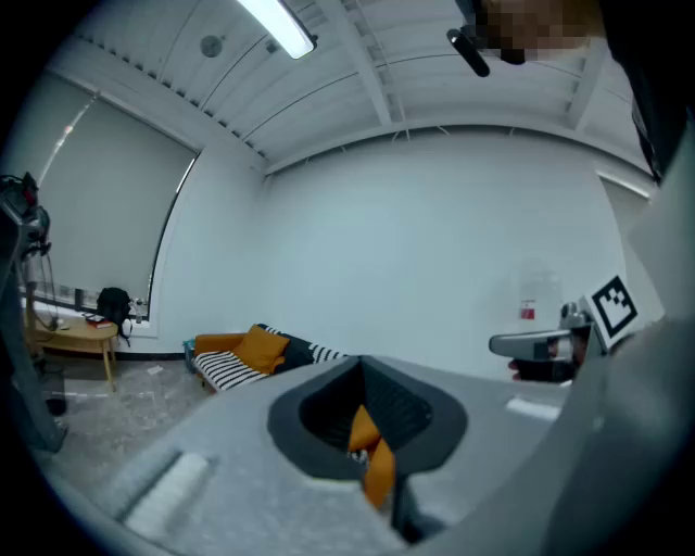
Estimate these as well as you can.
Given the point at (491,267) and the sofa at (234,364), return the one closer to the camera.
Looks like the point at (491,267).
please estimate depth for the point at (470,256)
Estimated at 94.7 cm.
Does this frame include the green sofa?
No
does the point at (252,356) exceed 76 cm in distance from the camera
Yes
